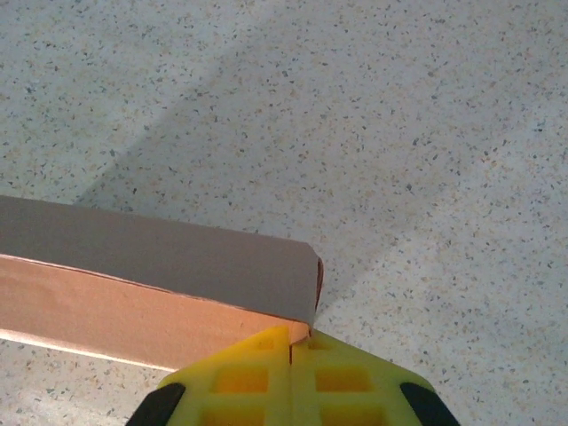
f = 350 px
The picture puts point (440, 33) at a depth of 25 cm.
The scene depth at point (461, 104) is 24 cm.
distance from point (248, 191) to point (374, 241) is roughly 8 cm
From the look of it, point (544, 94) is 24 cm from the camera.
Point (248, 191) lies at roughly 22 cm from the camera.
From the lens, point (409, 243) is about 21 cm away.
